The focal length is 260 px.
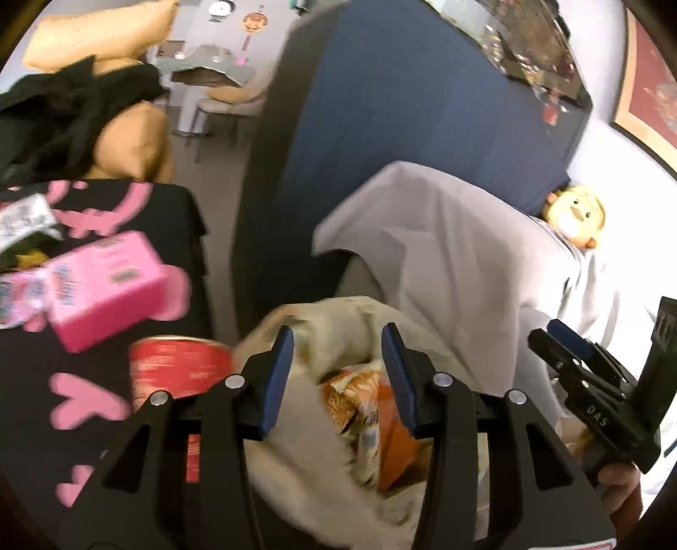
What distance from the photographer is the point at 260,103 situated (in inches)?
64.13

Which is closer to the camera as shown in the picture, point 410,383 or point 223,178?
point 410,383

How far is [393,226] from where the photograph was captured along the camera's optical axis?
386 millimetres

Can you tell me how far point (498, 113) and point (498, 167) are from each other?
142mm

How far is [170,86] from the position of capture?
7.278 ft

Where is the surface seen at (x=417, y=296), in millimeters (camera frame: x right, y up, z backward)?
(102, -32, -313)

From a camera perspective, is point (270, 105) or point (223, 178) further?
point (223, 178)

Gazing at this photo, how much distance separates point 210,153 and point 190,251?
2.10 meters

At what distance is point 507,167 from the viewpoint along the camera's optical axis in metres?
0.50

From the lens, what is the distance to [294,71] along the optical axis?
0.37 meters

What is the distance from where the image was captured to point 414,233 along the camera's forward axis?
33.7 centimetres

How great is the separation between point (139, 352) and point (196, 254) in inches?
7.34

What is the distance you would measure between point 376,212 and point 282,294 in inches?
9.70

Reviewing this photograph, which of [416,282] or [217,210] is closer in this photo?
[416,282]

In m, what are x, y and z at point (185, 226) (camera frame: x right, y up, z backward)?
(-0.200, 0.059, -0.303)

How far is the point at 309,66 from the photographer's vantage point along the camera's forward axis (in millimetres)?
291

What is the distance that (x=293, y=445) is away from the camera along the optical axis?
5.92 inches

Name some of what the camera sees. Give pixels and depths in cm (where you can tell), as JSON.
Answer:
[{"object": "pink box", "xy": [106, 288]}, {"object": "black table", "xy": [106, 381]}, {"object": "orange packet", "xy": [398, 444], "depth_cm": 19.7}, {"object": "patterned snack wrapper", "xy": [360, 415], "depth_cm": 17.5}, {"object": "red paper cup", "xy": [178, 368], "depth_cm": 11.8}, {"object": "cream plastic bag", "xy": [339, 313], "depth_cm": 25.6}]
